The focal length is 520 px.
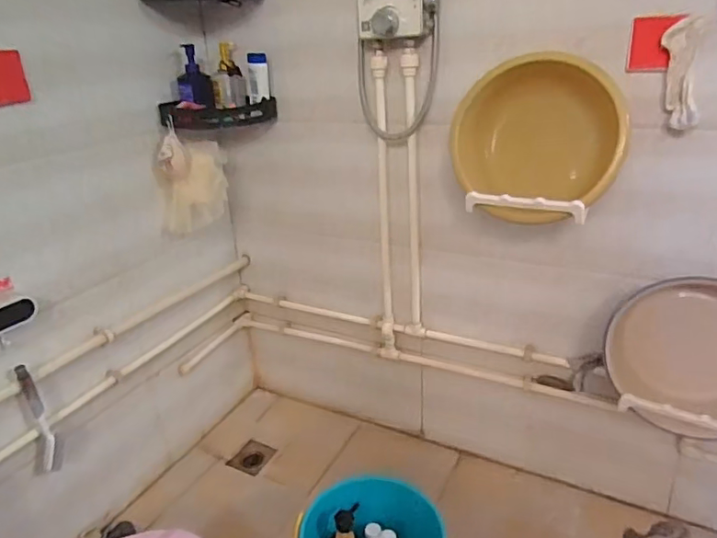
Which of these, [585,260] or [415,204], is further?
[415,204]

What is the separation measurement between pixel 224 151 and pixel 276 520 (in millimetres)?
953

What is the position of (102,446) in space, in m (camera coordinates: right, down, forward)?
(-0.580, 0.401, 1.193)

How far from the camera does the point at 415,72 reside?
1.102 meters

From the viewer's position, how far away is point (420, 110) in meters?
1.136

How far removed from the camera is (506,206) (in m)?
0.944

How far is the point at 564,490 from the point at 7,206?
4.482 feet

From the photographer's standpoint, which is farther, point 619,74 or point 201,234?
point 201,234

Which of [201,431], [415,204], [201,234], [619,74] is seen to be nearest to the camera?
[619,74]

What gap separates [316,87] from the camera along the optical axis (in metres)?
1.240

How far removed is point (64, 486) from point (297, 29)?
1.120 m

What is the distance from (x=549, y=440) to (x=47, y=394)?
3.749 feet

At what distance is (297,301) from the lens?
1526 millimetres

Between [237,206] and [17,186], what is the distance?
1.896 feet

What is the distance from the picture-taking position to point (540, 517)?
1217 millimetres

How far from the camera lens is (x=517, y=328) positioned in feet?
4.097

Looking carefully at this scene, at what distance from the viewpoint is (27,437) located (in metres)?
1.040

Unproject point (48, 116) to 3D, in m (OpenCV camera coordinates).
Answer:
(-0.634, -0.312, 1.046)

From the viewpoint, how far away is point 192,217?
133.8 centimetres

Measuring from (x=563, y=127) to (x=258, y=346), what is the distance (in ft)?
3.887

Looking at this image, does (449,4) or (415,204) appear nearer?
(449,4)

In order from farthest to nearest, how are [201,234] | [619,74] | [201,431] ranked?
[201,431], [201,234], [619,74]

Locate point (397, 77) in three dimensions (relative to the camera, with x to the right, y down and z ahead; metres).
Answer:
(0.084, -0.413, 1.117)
